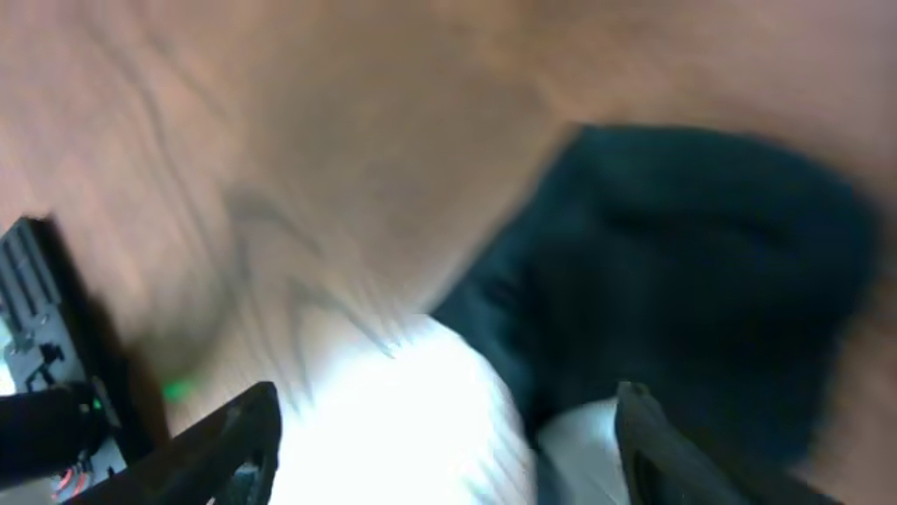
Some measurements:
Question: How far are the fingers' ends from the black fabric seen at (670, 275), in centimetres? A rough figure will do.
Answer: Around 22 centimetres to the black fabric seen at (670, 275).

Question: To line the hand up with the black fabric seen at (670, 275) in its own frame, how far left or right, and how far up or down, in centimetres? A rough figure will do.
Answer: To line the gripper up with the black fabric seen at (670, 275) in its own frame, it should move 13 centimetres to the right and 5 centimetres down.

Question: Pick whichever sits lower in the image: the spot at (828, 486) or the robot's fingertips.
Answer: The spot at (828, 486) is lower in the image.

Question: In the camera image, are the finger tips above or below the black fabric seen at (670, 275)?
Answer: In the camera image, the finger tips are below the black fabric seen at (670, 275).

